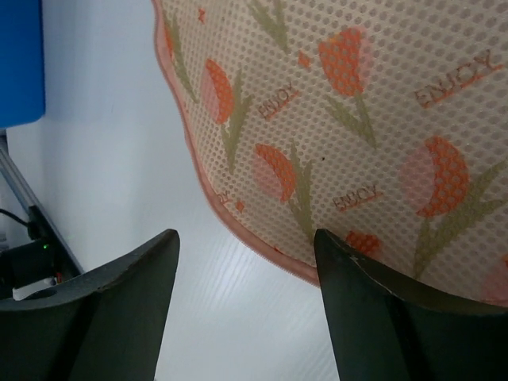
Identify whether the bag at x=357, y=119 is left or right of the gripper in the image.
Right, as far as I can tell.
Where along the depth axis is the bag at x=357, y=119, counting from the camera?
It's about 12.5 cm away.
